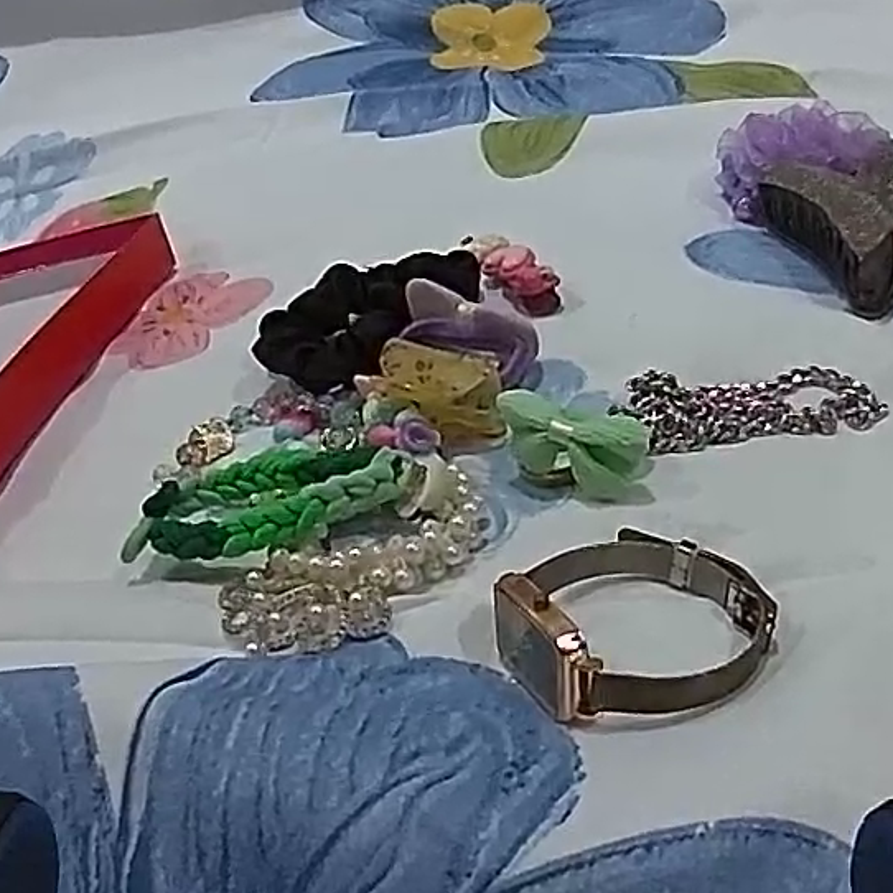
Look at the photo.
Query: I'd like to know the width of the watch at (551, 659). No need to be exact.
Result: Around 7 cm across.
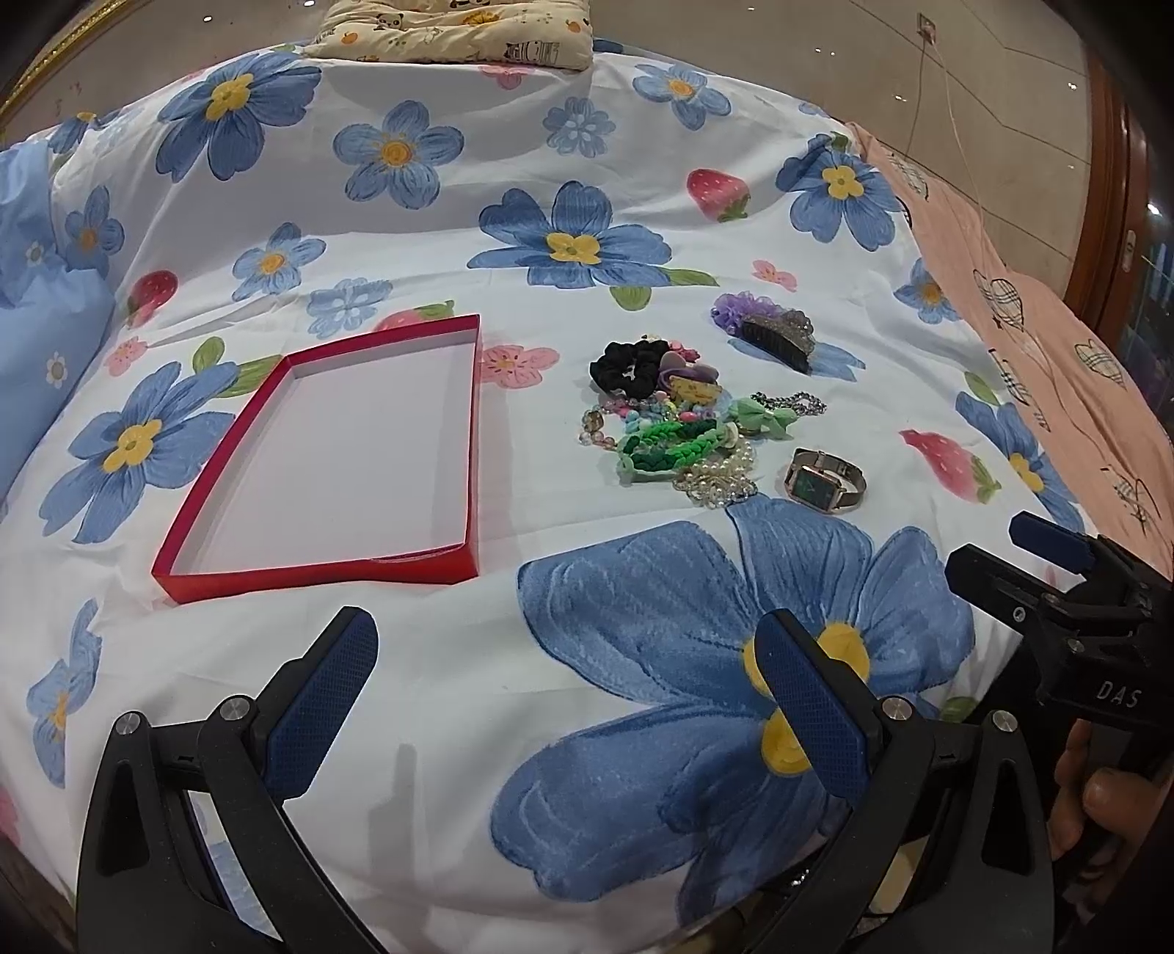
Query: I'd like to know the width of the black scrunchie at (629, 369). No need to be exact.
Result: Around 6 cm across.
